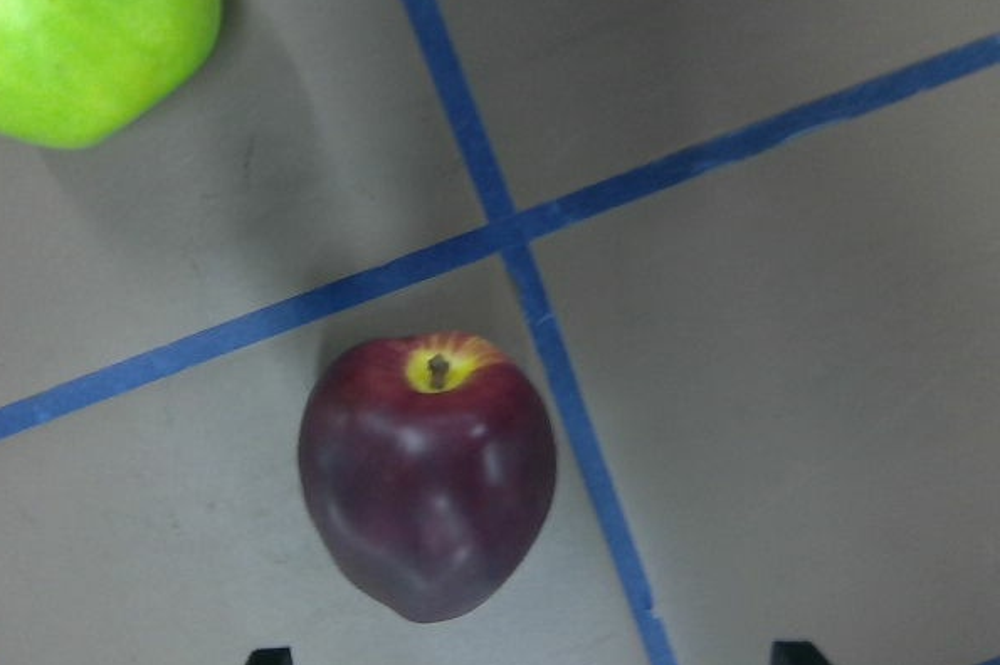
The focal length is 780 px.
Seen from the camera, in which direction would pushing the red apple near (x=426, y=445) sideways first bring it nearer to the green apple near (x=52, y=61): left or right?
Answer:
left
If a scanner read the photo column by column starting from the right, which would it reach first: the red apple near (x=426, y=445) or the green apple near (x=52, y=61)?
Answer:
the red apple
